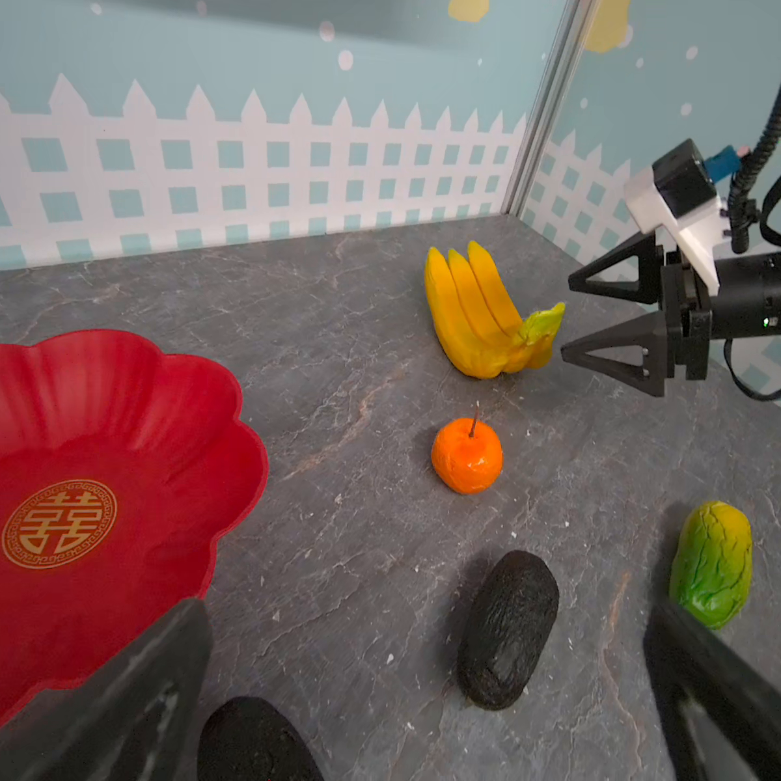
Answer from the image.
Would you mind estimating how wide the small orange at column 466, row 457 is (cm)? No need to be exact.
6 cm
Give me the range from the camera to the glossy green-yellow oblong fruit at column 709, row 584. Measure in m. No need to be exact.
0.32 m
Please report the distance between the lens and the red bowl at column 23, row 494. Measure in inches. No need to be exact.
11 in
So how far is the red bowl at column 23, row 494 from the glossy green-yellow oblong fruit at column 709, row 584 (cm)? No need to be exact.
48 cm
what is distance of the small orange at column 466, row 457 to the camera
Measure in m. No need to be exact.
0.35 m
